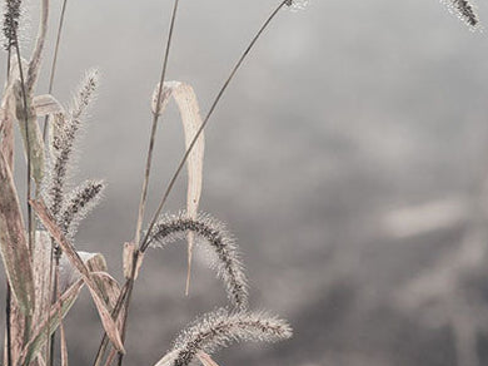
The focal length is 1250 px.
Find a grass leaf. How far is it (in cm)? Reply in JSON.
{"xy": [197, 153], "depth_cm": 52.6}
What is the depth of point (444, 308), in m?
0.616
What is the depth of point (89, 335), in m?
0.626
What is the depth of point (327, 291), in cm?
62.3
